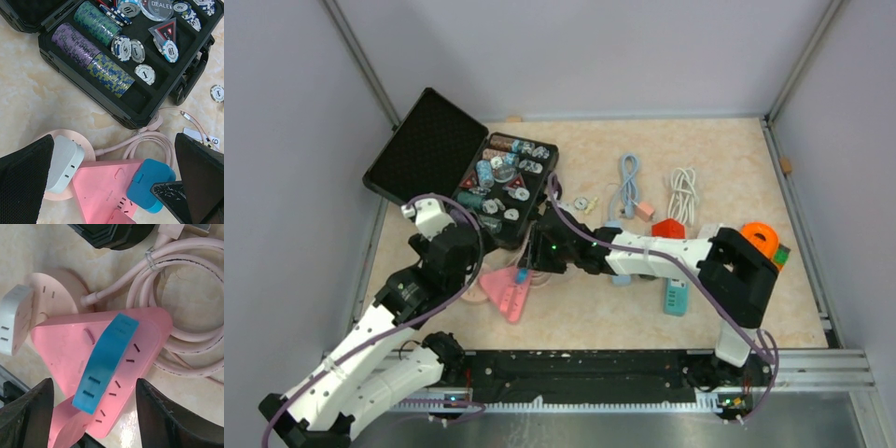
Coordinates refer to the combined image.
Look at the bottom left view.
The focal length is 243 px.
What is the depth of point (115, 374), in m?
0.203
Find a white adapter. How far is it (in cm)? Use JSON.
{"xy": [11, 320], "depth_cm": 21.7}
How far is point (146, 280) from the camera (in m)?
0.201
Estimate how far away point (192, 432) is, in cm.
7.2
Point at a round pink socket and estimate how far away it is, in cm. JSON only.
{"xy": [57, 283], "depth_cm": 23.9}
